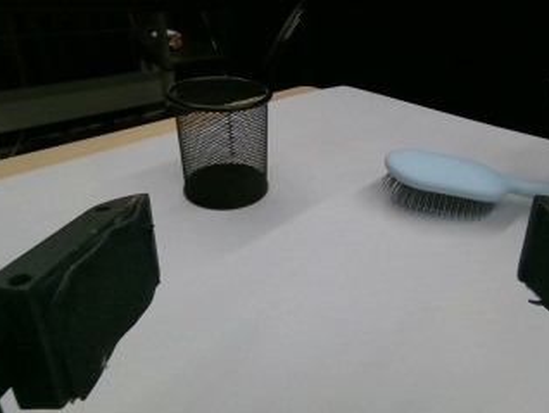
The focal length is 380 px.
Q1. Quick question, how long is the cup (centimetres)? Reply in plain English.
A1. I'd guess 12.7 centimeters.

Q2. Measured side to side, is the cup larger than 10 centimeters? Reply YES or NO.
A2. NO

